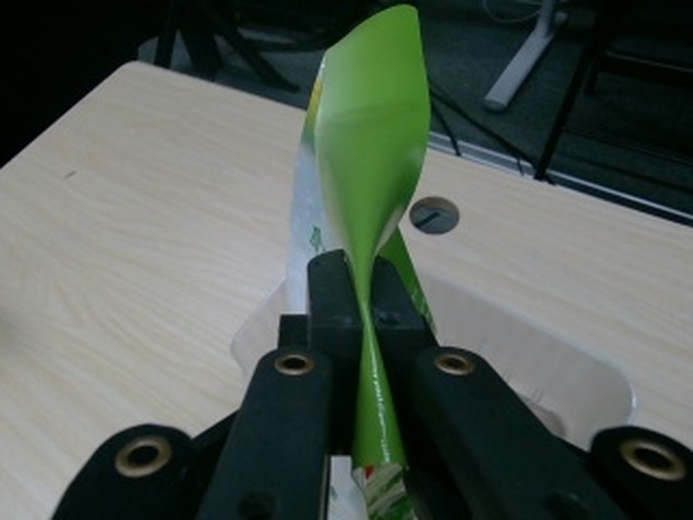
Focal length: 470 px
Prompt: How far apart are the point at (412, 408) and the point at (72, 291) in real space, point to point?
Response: Around 505 millimetres.

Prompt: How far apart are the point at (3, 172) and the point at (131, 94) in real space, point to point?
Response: Around 206 millimetres.

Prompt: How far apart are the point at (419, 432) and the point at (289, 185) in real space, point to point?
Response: Around 481 millimetres.

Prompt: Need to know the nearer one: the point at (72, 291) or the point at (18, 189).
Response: The point at (72, 291).

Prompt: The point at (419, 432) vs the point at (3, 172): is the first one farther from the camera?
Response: No.

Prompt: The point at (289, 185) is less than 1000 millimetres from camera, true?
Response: Yes.

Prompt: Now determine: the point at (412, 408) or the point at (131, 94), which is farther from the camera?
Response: The point at (131, 94).

